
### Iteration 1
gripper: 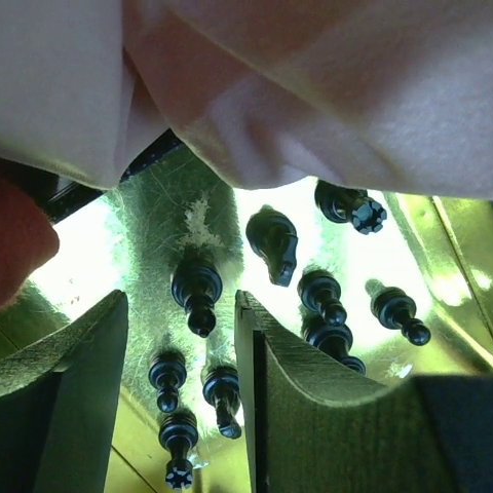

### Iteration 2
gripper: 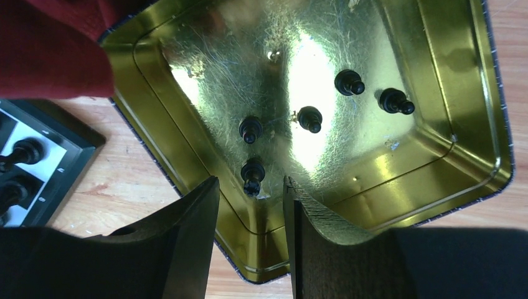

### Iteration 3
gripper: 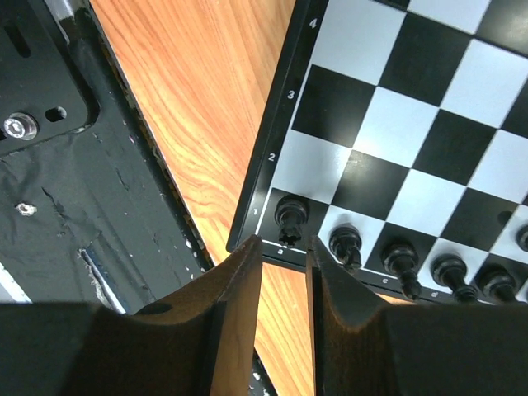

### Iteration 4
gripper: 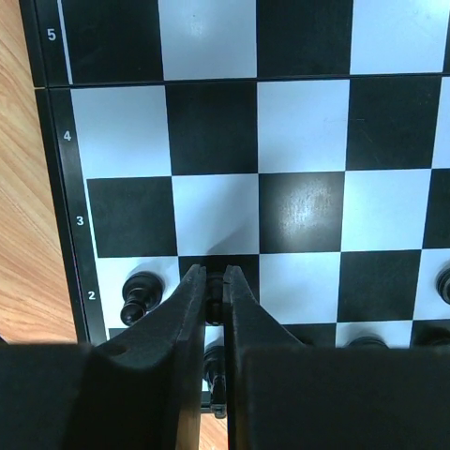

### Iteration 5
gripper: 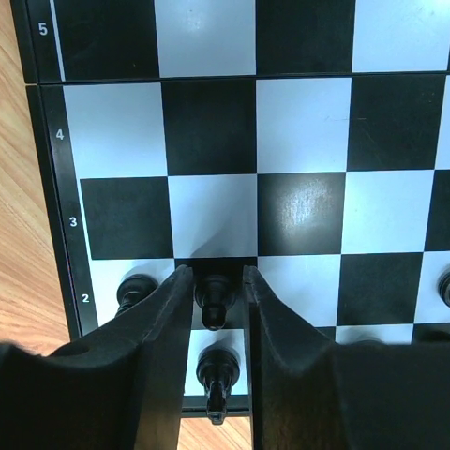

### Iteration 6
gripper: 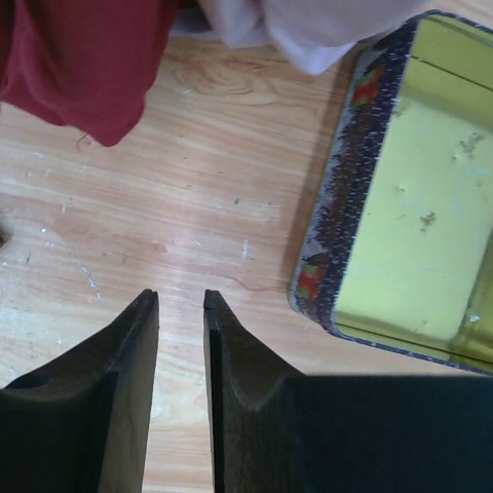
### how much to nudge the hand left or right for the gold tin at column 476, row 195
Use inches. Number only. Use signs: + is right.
7.4

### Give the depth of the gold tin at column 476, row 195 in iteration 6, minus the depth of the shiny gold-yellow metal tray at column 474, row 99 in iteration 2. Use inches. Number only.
5.4

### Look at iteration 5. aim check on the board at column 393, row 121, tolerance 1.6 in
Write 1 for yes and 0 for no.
0

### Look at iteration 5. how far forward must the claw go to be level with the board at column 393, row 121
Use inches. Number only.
1.3

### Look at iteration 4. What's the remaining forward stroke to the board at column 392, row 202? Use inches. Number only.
0.8

